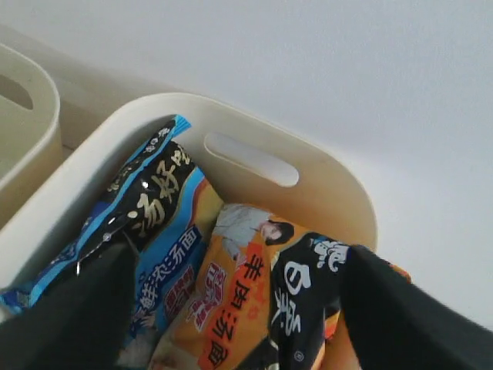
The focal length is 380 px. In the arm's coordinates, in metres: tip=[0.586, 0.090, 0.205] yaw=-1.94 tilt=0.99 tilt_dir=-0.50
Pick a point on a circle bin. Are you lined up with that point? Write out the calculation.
Circle bin: pixel (323, 157)
Where the gripper would land if lowered vertically: (196, 346)
Offset right in the picture ≈ 0.067 m
Offset up in the picture ≈ 0.105 m
Picture right, in the arm's axes = (cos(yaw), sin(yaw)) = (cos(-1.94), sin(-1.94)) = (-0.361, -0.933)
Picture up, in the arm's axes = (-sin(yaw), cos(yaw)) = (0.933, -0.361)
Move = offset right × picture right + offset up × picture up = 0.067 × (-0.361, -0.933) + 0.105 × (0.933, -0.361) = (0.074, -0.100) m
New position = tip + move = (0.586, 0.090) + (0.074, -0.100) = (0.660, -0.010) m
Length of the move = √(0.074² + (-0.100)²) = 0.124 m
Lined up (within 0.02 m)? 0.124 ≥ 0.02, so no
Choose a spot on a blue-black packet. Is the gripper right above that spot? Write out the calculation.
Blue-black packet: pixel (158, 209)
Where the gripper would land if lowered vertically: (196, 346)
Offset right in the picture ≈ -0.033 m
Offset up in the picture ≈ 0.071 m
Picture right, in the arm's axes = (cos(yaw), sin(yaw)) = (cos(-1.94), sin(-1.94)) = (-0.361, -0.933)
Picture up, in the arm's axes = (-sin(yaw), cos(yaw)) = (0.933, -0.361)
Move = offset right × picture right + offset up × picture up = -0.033 × (-0.361, -0.933) + 0.071 × (0.933, -0.361) = (0.078, 0.005) m
New position = tip + move = (0.586, 0.090) + (0.078, 0.005) = (0.664, 0.095) m
Length of the move = √(0.078² + 0.005²) = 0.078 m
Lined up (within 0.02 m)? 0.078 ≥ 0.02, so no
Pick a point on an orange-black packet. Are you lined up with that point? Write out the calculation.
Orange-black packet: pixel (247, 293)
Where the gripper would land if lowered vertically: (196, 346)
Offset right in the picture ≈ 0.023 m
Offset up in the picture ≈ 0.023 m
Picture right, in the arm's axes = (cos(yaw), sin(yaw)) = (cos(-1.94), sin(-1.94)) = (-0.361, -0.933)
Picture up, in the arm's axes = (-sin(yaw), cos(yaw)) = (0.933, -0.361)
Move = offset right × picture right + offset up × picture up = 0.023 × (-0.361, -0.933) + 0.023 × (0.933, -0.361) = (0.013, -0.030) m
New position = tip + move = (0.586, 0.090) + (0.013, -0.030) = (0.599, 0.060) m
Length of the move = √(0.013² + (-0.030)²) = 0.033 m
Lined up (within 0.02 m)? 0.033 ≥ 0.02, so no
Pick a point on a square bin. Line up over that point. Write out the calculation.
Square bin: pixel (22, 122)
Where the gripper would land if lowered vertically: (196, 346)
Offset right in the picture ≈ -0.142 m
Offset up in the picture ≈ 0.152 m
Picture right, in the arm's axes = (cos(yaw), sin(yaw)) = (cos(-1.94), sin(-1.94)) = (-0.361, -0.933)
Picture up, in the arm's axes = (-sin(yaw), cos(yaw)) = (0.933, -0.361)
Move = offset right × picture right + offset up × picture up = -0.142 × (-0.361, -0.933) + 0.152 × (0.933, -0.361) = (0.193, 0.078) m
New position = tip + move = (0.586, 0.090) + (0.193, 0.078) = (0.779, 0.168) m
Length of the move = √(0.193² + 0.078²) = 0.208 m
Already lined up (within 0.02 m)? 0.208 ≥ 0.02, so no
